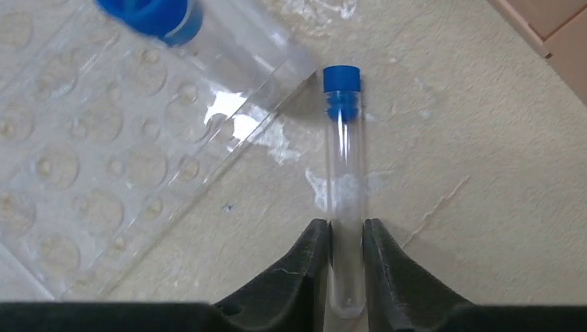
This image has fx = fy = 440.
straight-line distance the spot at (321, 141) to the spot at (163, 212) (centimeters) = 6
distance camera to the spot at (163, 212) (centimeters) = 16
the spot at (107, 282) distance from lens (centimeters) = 17
